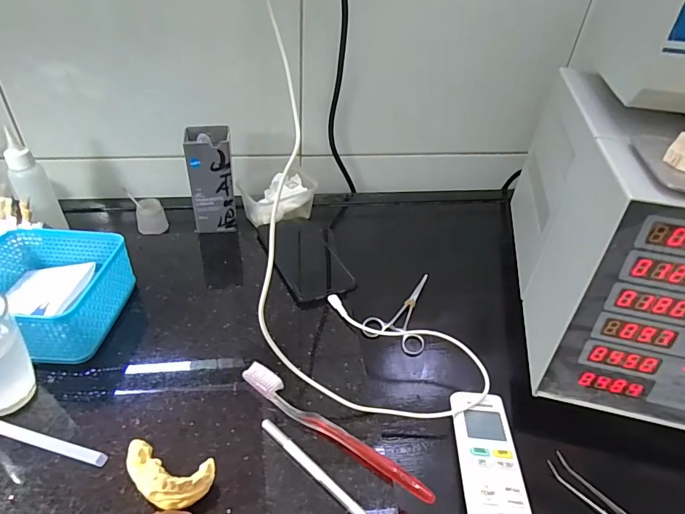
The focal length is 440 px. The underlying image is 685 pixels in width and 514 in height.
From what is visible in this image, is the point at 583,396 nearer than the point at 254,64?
Yes

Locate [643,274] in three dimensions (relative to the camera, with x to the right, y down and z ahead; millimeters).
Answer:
(228, 14, 339)

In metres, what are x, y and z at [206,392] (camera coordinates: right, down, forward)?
(-0.124, 0.123, 0.390)

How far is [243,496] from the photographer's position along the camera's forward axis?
318 mm

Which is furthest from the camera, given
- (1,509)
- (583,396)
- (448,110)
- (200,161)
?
(448,110)

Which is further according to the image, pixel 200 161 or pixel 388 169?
pixel 388 169

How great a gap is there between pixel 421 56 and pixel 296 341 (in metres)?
0.57

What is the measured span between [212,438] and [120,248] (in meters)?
0.22

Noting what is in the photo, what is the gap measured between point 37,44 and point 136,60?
18.7 cm

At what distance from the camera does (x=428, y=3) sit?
29.11 inches

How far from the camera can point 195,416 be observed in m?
0.37

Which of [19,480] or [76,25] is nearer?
[19,480]

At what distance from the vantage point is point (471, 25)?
0.75 m

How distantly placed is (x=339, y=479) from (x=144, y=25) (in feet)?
2.93

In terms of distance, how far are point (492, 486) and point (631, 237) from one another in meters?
0.21

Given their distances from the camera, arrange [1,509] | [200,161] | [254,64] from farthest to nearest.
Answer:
[254,64] → [200,161] → [1,509]

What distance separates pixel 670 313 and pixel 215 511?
37.5cm

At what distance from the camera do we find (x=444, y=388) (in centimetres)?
43.8

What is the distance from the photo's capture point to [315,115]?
2.168 feet

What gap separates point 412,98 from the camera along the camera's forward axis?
81.2cm

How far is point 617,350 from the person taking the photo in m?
0.37

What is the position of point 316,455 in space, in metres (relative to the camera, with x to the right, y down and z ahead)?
(-0.021, 0.160, 0.346)

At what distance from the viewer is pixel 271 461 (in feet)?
1.12
